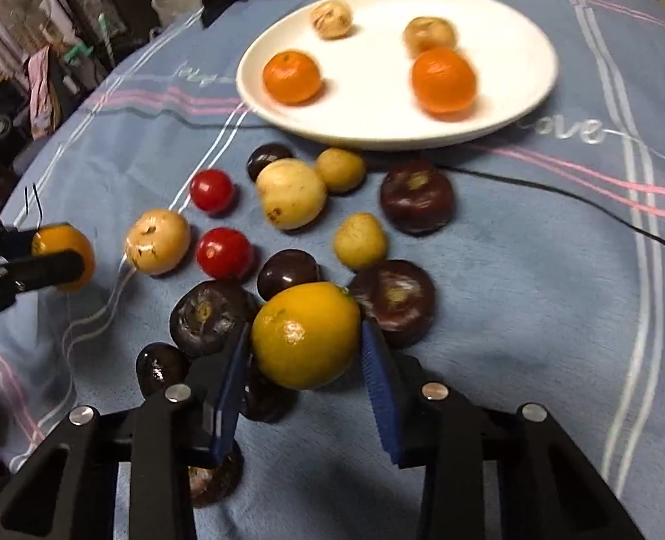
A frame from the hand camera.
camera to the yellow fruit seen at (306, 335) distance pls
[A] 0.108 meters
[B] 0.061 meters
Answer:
[A] 0.108 meters
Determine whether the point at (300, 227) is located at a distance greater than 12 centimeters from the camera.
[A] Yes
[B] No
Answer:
[A] Yes
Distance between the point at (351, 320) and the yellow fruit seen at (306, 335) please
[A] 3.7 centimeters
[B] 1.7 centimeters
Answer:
[B] 1.7 centimeters
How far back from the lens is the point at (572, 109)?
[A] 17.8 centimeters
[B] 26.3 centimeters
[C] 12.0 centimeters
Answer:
[A] 17.8 centimeters
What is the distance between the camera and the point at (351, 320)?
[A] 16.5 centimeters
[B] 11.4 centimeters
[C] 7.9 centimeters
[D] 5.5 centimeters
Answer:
[B] 11.4 centimeters
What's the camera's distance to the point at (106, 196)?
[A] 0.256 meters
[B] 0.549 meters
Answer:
[A] 0.256 meters
